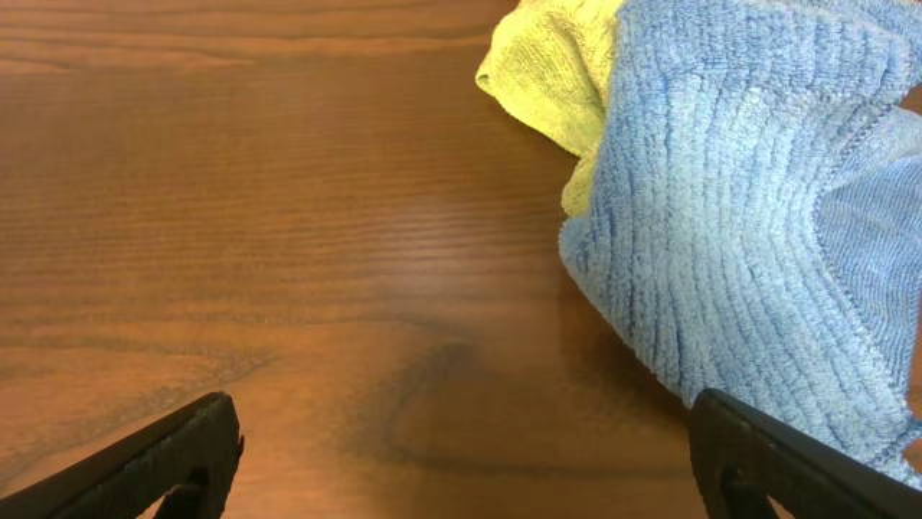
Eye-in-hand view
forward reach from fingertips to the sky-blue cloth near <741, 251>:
0.10 m
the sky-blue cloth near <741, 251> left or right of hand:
Right
